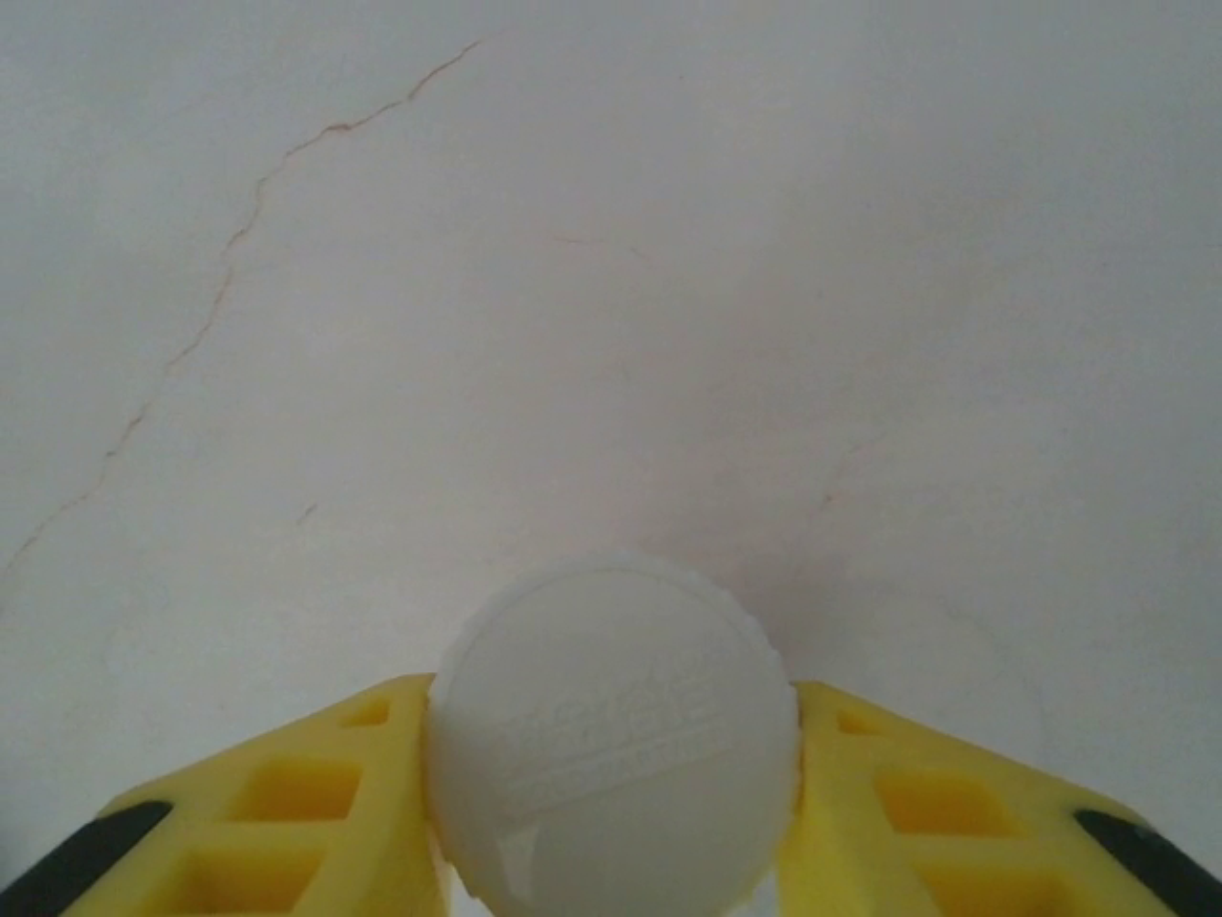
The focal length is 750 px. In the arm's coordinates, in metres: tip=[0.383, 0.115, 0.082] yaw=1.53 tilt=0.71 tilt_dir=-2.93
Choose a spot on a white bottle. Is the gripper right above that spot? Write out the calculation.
White bottle: at (606, 726)
Going straight down, the gripper lands at: (618, 726)
Offset right in the image ≈ 0.001 m
Offset up in the image ≈ 0.001 m
Image right, in the arm's axes = (cos(yaw), sin(yaw)) = (cos(1.53), sin(1.53)) = (0.041, 0.999)
Image up, in the arm's axes = (-sin(yaw), cos(yaw)) = (-0.999, 0.041)
Move = offset right * image right + offset up * image up = 0.001 * (0.041, 0.999) + 0.001 * (-0.999, 0.041) = (-0.001, 0.001) m
Target = tip + move = (0.383, 0.115) + (-0.001, 0.001) = (0.382, 0.116) m
Length of the move = sqrt((-0.001)^2 + 0.001^2) = 0.001 m
Lined up (within 0.02 m)? 0.001 < 0.02, so yes
